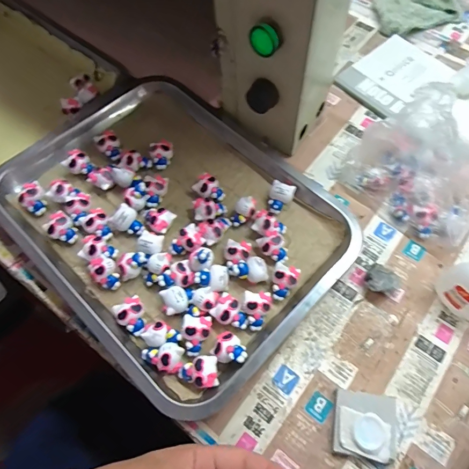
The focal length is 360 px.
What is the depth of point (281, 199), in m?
0.393
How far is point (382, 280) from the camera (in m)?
0.351
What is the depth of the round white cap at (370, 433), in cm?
30.0
